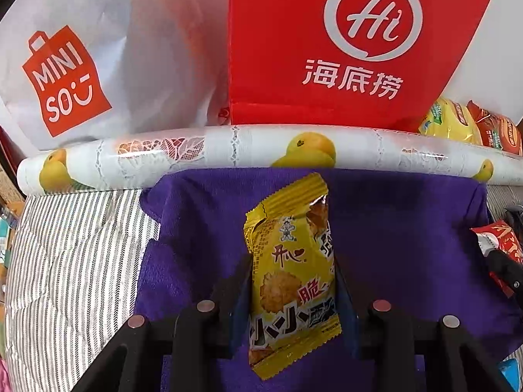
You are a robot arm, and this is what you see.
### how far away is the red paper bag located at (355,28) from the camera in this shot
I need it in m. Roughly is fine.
0.15 m

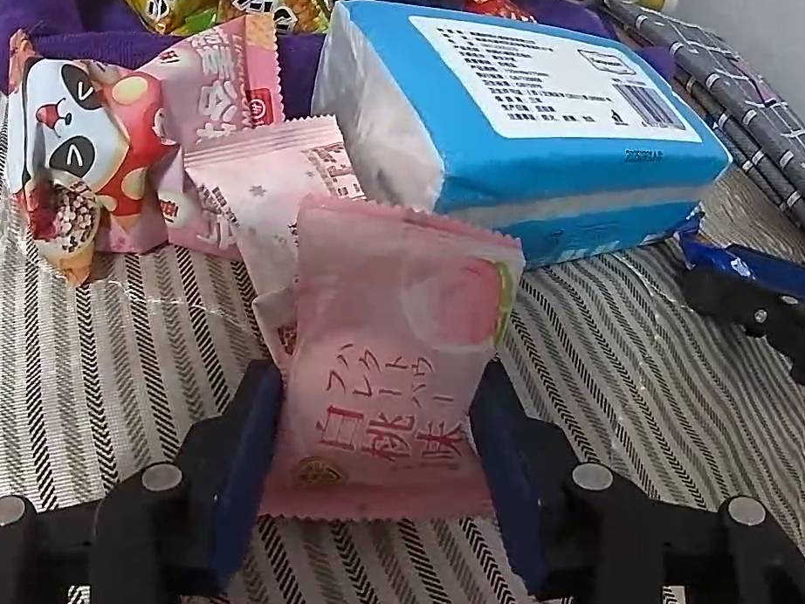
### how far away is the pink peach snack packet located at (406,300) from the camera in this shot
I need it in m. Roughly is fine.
0.10 m

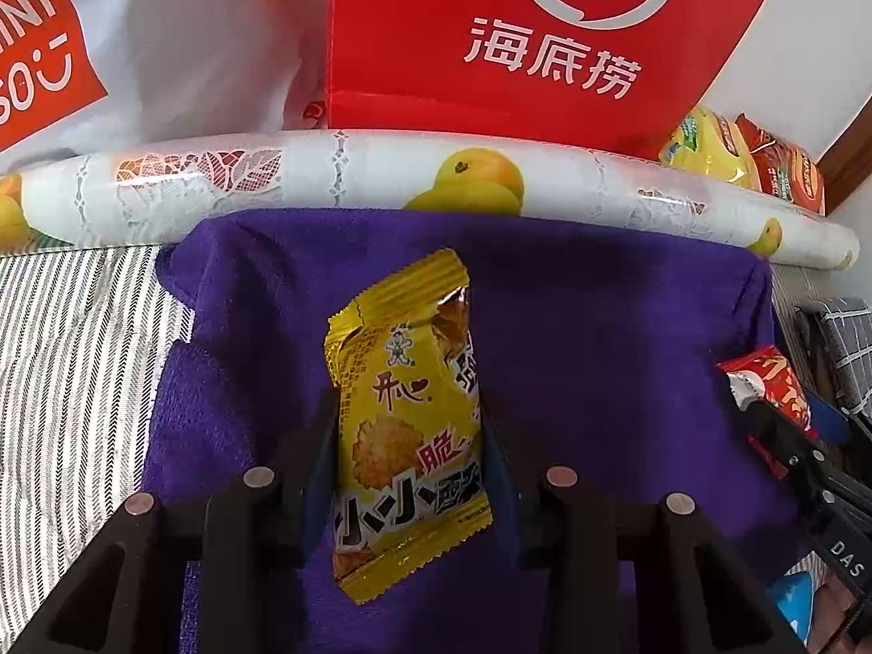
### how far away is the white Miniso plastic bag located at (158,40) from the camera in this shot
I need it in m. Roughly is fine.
0.12 m

